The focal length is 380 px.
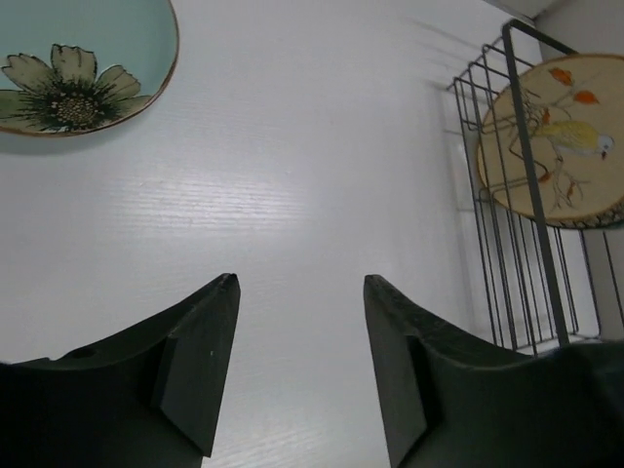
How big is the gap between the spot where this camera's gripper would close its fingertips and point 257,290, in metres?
0.186

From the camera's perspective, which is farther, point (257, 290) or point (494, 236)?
point (494, 236)

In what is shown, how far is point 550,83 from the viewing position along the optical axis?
1.512ft

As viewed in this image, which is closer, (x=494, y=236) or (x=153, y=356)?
(x=153, y=356)

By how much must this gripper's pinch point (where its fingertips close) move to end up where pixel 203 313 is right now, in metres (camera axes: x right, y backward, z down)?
(-0.025, 0.044, 0.004)

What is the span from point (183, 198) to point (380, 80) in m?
0.287

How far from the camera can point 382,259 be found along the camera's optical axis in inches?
16.13

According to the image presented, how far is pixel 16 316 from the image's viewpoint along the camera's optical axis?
239 mm

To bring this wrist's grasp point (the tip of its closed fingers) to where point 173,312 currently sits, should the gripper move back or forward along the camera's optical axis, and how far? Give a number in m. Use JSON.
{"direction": "back", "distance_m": 0.047}

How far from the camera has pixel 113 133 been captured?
0.289 m

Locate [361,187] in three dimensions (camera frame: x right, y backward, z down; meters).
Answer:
(0.050, -0.412, -0.056)

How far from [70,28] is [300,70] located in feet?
0.669

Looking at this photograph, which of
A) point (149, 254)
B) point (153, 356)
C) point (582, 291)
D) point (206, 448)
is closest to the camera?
point (153, 356)

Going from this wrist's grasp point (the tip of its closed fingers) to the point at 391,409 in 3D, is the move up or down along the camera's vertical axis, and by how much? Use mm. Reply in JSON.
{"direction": "down", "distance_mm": 30}

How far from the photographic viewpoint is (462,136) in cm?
52.9

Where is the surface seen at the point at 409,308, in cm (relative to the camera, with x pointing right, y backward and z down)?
(2.6, -10.4, 1.9)

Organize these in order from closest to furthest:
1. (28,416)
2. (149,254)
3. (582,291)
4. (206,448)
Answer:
(28,416) < (206,448) < (149,254) < (582,291)

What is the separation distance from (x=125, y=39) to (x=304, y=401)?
1.090 ft

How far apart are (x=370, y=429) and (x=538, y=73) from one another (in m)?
0.459

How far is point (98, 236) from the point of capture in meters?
0.272

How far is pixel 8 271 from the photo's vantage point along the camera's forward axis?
24.1cm

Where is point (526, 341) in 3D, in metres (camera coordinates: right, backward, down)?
(0.290, -0.520, 0.140)

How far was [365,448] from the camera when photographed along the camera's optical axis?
1.164 ft

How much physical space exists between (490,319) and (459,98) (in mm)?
309

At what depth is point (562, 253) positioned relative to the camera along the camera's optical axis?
620 millimetres

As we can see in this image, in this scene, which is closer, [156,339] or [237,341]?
[156,339]

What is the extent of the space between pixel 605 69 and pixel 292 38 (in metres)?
0.363
